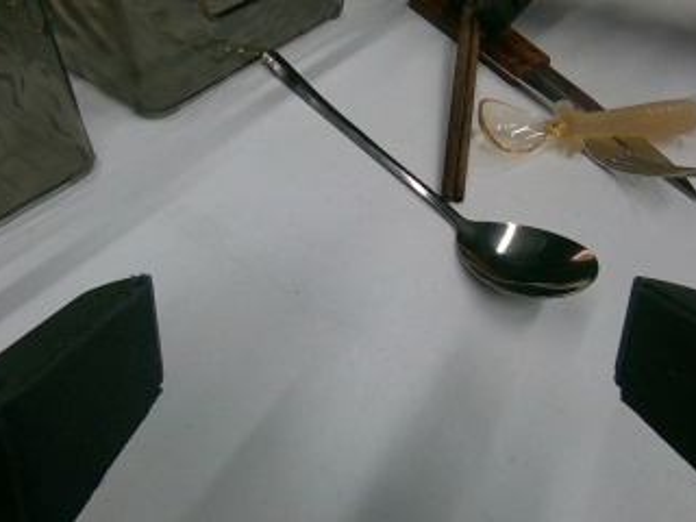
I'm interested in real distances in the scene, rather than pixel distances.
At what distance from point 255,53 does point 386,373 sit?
0.172m

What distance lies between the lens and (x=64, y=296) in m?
0.147

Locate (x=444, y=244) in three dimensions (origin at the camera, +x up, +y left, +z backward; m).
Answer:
(0.006, -0.037, -0.182)

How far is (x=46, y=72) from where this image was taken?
0.144 m

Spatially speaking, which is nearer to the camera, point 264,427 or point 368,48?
point 264,427

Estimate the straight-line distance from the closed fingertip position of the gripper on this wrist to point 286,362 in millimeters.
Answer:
48

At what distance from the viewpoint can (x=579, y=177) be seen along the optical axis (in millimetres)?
218

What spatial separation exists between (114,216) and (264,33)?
121 millimetres

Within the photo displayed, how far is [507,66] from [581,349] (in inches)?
6.49

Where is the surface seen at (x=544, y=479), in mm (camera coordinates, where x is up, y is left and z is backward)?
(-62, -56, -134)

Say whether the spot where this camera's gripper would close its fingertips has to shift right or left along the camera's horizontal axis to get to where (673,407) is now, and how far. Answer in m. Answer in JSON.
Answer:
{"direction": "right", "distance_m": 0.043}

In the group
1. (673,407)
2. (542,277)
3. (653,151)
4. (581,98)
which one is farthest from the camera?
(581,98)

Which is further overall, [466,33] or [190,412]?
[466,33]

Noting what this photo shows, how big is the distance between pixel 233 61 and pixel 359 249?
0.117m

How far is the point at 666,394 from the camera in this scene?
0.251 feet

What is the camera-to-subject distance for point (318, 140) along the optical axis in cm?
20.8

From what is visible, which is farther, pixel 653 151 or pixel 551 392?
pixel 653 151

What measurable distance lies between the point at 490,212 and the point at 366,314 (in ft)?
0.247

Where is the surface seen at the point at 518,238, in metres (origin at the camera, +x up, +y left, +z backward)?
(0.008, -0.061, -0.170)

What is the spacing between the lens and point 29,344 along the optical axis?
63 mm

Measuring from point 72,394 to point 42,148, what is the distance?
5.02 inches

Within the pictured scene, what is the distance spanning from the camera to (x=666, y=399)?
0.252 feet

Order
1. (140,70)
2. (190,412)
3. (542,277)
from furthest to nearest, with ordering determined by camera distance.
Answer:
(140,70) → (542,277) → (190,412)

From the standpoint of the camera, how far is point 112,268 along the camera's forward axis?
0.156m

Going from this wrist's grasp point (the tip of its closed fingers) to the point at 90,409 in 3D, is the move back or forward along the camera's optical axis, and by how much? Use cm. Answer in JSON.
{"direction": "back", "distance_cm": 4.7}

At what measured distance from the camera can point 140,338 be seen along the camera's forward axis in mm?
78

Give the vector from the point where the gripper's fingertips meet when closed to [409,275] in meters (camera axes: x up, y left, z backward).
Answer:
(0.002, -0.013, -0.057)
